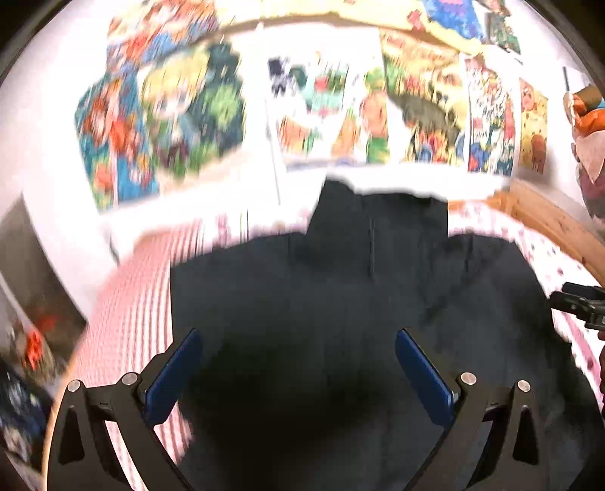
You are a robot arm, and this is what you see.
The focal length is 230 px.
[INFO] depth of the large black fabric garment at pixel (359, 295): 238 mm.
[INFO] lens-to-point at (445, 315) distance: 209 mm.
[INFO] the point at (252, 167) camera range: 485 mm.
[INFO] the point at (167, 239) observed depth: 304 mm.
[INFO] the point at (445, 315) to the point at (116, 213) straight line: 744 mm.
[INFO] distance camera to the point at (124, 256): 574 mm.
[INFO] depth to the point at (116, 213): 496 mm.
